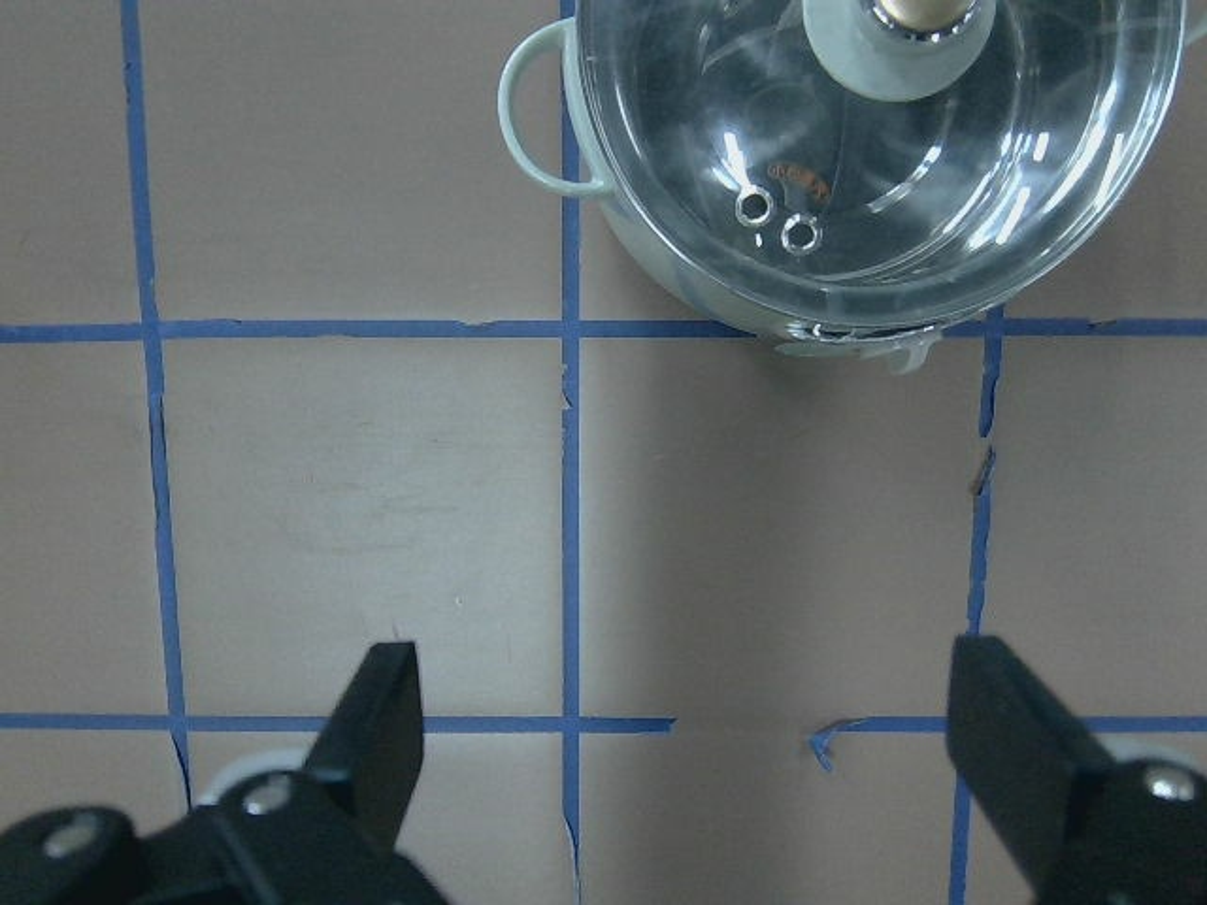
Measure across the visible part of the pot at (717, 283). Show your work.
Physical size ≈ 23.7 cm
Edge pixels: (540, 184), (1128, 184)
Size in the image = 1128 - 540 = 588 px
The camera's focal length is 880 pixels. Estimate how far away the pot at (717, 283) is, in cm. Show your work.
Distance from the camera = focal length × physical size / size in the image = 880 × 23.7 / 588 = 35.5 cm
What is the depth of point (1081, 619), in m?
0.52
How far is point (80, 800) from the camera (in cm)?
53.9
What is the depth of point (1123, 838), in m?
0.09
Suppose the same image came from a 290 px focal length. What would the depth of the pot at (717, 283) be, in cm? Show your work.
Distance from the camera = focal length × physical size / size in the image = 290 × 23.7 / 588 = 11.7 cm
